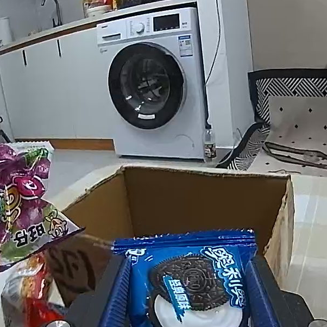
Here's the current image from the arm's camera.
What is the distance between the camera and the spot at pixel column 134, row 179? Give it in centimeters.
I'd say 40.8 centimeters.
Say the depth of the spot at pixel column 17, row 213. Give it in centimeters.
About 17.2 centimeters from the camera.
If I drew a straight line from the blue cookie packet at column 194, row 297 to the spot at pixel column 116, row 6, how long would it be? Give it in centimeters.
It comes to 243.1 centimeters.
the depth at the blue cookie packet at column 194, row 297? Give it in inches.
Roughly 3.8 inches from the viewpoint.
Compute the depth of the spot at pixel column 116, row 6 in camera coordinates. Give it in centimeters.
Approximately 219.7 centimeters.
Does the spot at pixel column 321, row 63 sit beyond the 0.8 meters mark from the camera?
Yep
